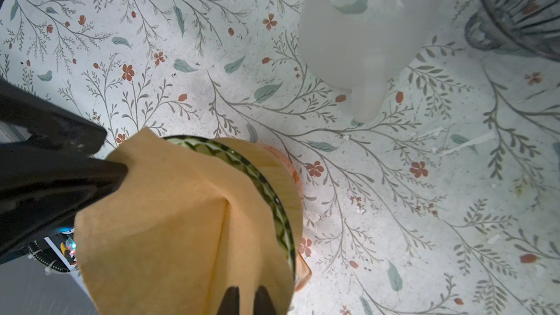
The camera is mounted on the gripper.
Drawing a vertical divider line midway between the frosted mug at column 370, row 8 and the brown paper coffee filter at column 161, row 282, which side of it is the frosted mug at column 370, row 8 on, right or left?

Right.

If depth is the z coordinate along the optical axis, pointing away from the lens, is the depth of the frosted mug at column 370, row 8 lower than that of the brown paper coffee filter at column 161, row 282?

No.

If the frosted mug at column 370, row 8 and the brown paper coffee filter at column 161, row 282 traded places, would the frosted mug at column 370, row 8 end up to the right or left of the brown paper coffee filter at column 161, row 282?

Left.

